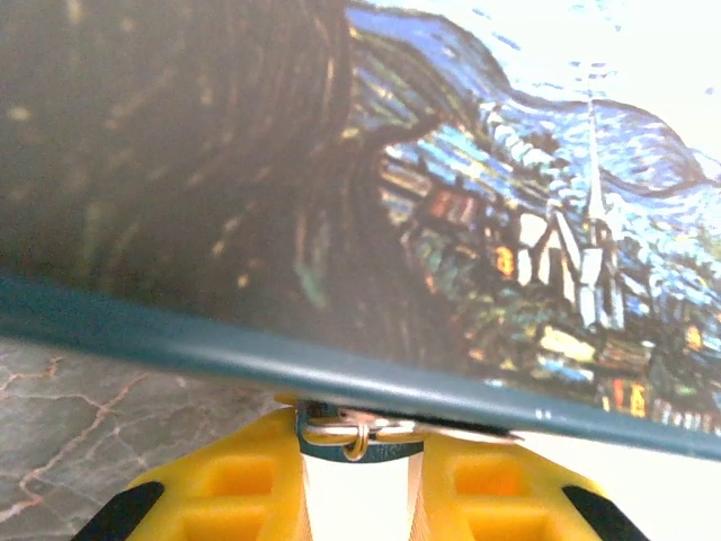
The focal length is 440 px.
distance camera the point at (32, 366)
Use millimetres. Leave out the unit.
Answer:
92
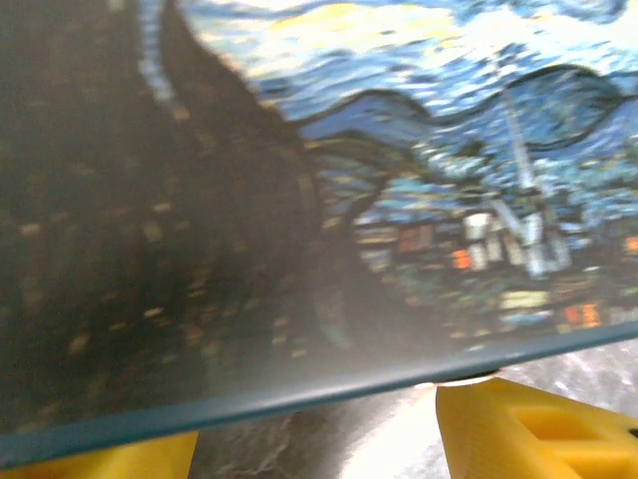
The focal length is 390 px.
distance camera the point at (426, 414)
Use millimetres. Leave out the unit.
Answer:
127
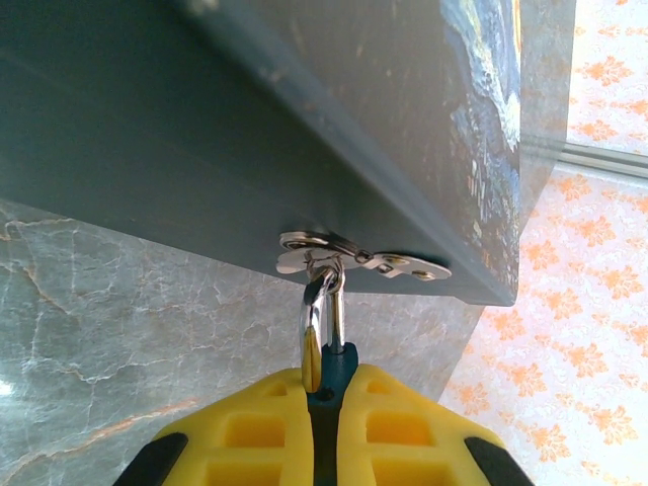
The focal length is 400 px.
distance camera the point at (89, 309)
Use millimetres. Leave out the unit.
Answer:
144
